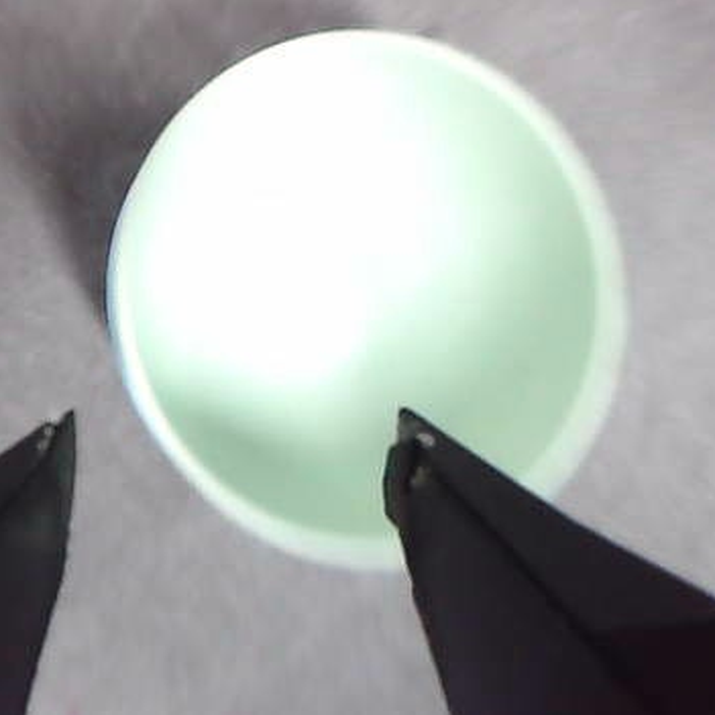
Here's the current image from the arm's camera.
Before grasping the top green bowl at (363, 286), does the gripper need to go left?
[A] No
[B] Yes

A

In the direction the gripper is pointing, how far off is the top green bowl at (363, 286)?
[A] 19 centimetres
[B] 12 centimetres

A

